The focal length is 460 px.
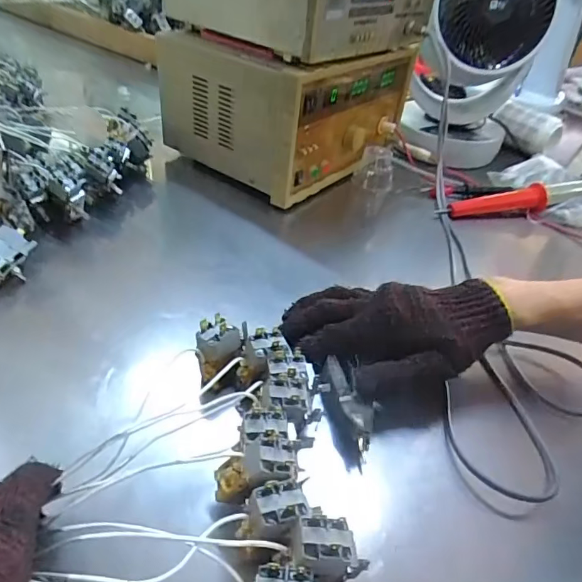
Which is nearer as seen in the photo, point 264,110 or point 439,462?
point 439,462

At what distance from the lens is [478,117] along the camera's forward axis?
2.795ft

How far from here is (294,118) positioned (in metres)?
0.57

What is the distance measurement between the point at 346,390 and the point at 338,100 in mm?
430

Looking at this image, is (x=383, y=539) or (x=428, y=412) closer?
(x=428, y=412)

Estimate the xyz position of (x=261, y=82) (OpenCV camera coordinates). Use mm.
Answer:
(-36, -251, 555)

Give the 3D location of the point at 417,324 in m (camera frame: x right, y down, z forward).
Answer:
(0.103, 0.027, 0.379)

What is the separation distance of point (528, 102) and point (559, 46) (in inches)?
4.67

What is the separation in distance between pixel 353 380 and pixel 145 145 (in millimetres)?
468

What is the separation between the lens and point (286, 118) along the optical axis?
568mm

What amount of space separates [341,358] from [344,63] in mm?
397

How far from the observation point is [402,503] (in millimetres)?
489

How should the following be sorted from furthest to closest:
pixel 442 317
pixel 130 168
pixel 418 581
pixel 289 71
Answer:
1. pixel 130 168
2. pixel 289 71
3. pixel 418 581
4. pixel 442 317

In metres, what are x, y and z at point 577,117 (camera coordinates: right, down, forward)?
(0.684, -0.415, 1.122)

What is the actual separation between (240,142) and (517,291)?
1.328ft

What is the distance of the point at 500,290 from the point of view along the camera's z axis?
39.0 centimetres

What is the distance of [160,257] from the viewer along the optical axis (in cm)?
53.0

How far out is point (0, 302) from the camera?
0.47m

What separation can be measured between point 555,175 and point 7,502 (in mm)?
821

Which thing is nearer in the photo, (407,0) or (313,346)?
(313,346)

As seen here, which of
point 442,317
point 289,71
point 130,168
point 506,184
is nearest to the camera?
point 442,317

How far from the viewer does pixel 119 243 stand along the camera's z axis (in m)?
0.54

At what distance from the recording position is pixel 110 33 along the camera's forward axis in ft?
3.76
